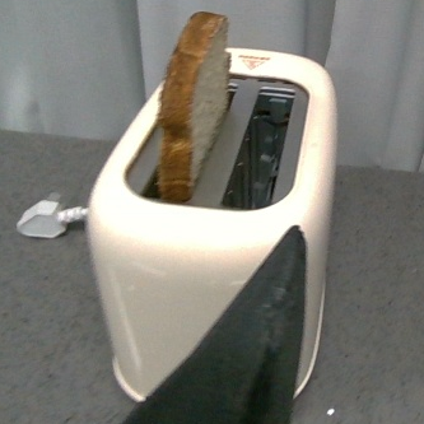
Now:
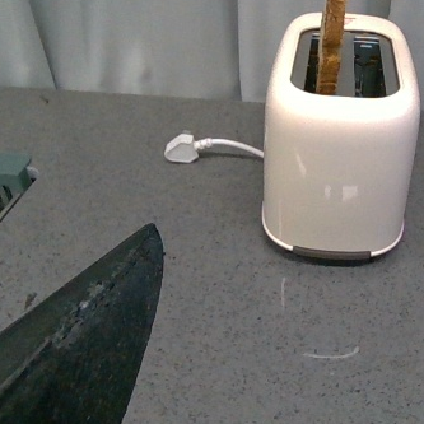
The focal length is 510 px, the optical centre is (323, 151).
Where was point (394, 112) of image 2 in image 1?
[272, 235]
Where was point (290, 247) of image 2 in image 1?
[142, 398]
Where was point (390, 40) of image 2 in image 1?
[308, 94]
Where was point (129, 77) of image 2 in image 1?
[12, 108]
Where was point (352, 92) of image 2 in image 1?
[219, 193]
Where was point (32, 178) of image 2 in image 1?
out of view
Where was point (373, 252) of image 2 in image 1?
hidden
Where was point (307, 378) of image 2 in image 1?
out of view
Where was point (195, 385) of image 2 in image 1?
out of view
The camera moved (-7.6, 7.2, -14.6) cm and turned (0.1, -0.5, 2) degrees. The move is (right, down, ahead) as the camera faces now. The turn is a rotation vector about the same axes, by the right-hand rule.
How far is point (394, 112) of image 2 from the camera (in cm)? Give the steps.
In image 1: (272, 235)
Lens distortion: small
Corrected for the turn = (272, 235) rotated by (-0.1, 0.5, -2) degrees = (279, 237)
Disparity in y = 237 - 112 = 125 px
Pixels from centre = 237 - 151 = 86 px
Depth = (focal length * move down - pixels from centre * move ahead) / disparity = (510 * 7.2 - 86 * (-14.6)) / 125 = (3672 - (-1255.6)) / 125 = 4927.6 / 125 = 39.4 cm
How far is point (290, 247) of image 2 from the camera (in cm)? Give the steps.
In image 1: (142, 398)
Lens distortion: small
Corrected for the turn = (142, 398) rotated by (-0.1, 0.5, -2) degrees = (156, 404)
Disparity in y = 404 - 247 = 157 px
Pixels from centre = 404 - 151 = 253 px
Depth = (focal length * move down - pixels from centre * move ahead) / disparity = (510 * 7.2 - 253 * (-14.6)) / 157 = (3672 - (-3693.8)) / 157 = 7365.8 / 157 = 46.9 cm
